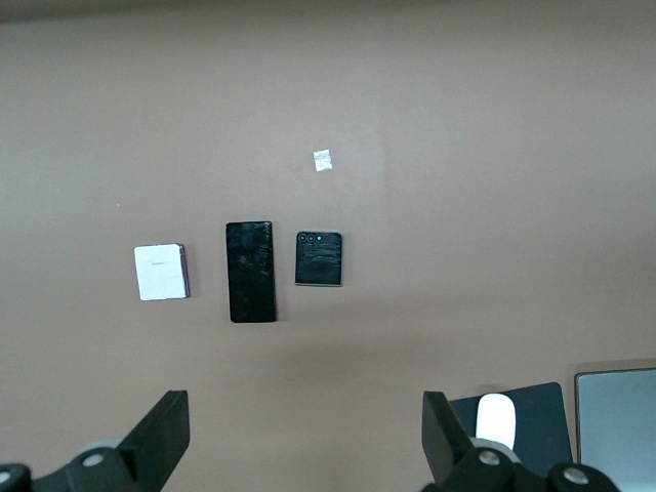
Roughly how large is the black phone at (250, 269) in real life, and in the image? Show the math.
True span ≈ 15.7 cm
Edge pixels: (248, 221), (253, 322)
Span in pixels = √((253 - 248)² + (322 - 221)²) = 101 px
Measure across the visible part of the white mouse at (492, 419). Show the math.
True span ≈ 5.9 cm
Edge pixels: (476, 418), (514, 422)
Span in pixels = √((514 - 476)² + (422 - 418)²) = 38 px
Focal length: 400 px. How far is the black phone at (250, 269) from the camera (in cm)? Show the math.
Depth = focal length · true span / span in pixels = 400 · 15.7 / 101 = 62.2 cm
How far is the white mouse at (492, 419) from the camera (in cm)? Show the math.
Depth = focal length · true span / span in pixels = 400 · 5.9 / 38 = 62.1 cm
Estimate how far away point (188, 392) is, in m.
0.644
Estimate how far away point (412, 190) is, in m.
0.604
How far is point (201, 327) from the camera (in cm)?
63.5
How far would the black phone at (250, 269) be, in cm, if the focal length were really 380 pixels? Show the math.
Depth = focal length · true span / span in pixels = 380 · 15.7 / 101 = 59.1 cm
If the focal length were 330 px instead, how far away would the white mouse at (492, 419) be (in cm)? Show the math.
Depth = focal length · true span / span in pixels = 330 · 5.9 / 38 = 51.2 cm
